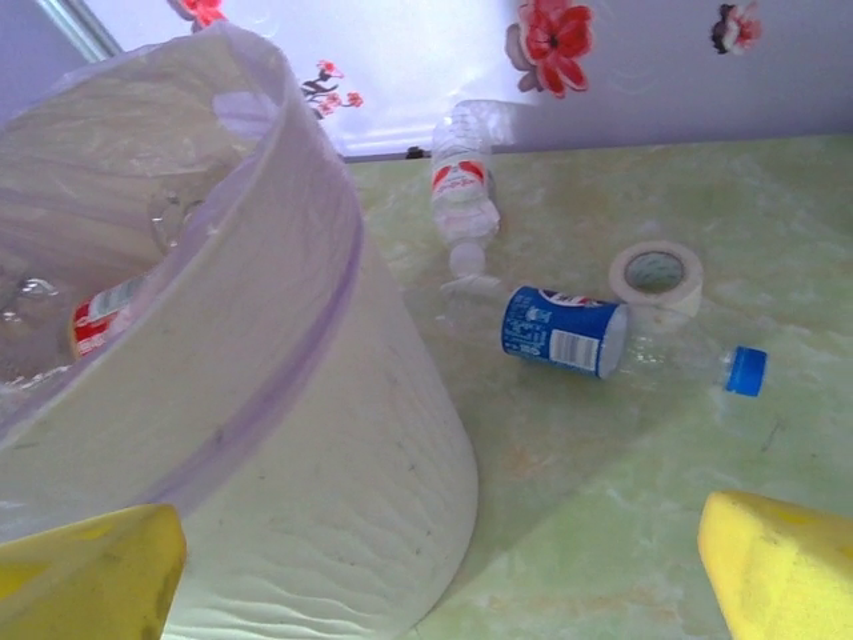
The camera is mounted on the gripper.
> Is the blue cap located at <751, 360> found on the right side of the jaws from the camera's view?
Yes
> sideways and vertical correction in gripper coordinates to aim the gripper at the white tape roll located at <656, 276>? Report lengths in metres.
Right 0.170 metres / down 0.062 metres
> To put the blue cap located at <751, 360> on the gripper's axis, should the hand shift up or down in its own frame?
Down
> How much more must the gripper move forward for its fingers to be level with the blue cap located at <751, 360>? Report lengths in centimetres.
21.1 centimetres
